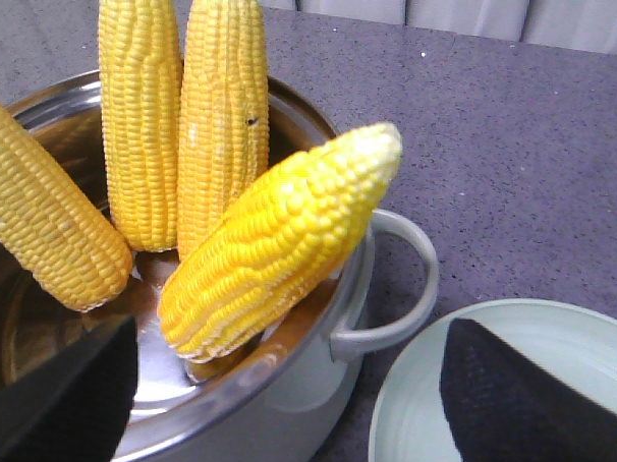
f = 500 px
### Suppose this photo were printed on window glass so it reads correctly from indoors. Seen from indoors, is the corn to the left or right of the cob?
right

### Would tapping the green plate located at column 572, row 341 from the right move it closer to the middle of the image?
yes

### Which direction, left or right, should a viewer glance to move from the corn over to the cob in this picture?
left

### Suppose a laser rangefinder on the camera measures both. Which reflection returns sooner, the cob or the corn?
the corn

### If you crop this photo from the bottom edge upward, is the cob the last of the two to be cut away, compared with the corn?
yes

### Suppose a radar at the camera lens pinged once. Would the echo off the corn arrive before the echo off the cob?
yes

